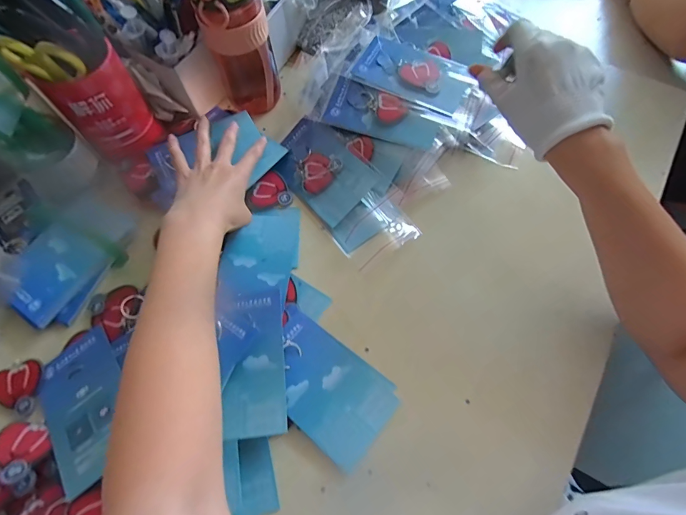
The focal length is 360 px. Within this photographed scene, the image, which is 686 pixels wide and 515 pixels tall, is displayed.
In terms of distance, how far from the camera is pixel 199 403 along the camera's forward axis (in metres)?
0.24

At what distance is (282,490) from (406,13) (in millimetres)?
655

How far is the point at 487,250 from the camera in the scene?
425mm

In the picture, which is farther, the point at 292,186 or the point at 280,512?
the point at 292,186

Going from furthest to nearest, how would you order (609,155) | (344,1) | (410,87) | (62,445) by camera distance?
(344,1) → (410,87) → (62,445) → (609,155)

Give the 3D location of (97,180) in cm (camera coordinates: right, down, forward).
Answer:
(-29.2, -9.1, 43.2)

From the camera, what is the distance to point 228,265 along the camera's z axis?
399 millimetres

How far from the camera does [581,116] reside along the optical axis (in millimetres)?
285

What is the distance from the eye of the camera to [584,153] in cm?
29.3

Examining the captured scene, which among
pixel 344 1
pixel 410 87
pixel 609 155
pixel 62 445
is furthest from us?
pixel 344 1

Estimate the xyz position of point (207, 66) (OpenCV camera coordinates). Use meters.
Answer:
(-0.175, -0.246, 0.469)

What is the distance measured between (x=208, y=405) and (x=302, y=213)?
246mm

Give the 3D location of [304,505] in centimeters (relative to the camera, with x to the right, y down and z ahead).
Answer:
(-3.4, 21.7, 31.9)

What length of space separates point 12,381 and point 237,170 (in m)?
0.30

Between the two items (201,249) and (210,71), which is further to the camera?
(210,71)

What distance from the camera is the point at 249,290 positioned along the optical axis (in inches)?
15.06

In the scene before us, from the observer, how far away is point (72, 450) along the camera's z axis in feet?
1.06

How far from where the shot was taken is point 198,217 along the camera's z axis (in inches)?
12.21

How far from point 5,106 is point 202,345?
329mm

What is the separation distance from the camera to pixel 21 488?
0.31 metres

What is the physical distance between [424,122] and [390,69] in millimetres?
83

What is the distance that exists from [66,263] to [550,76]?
49.9cm

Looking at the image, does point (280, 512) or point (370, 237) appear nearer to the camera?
point (280, 512)
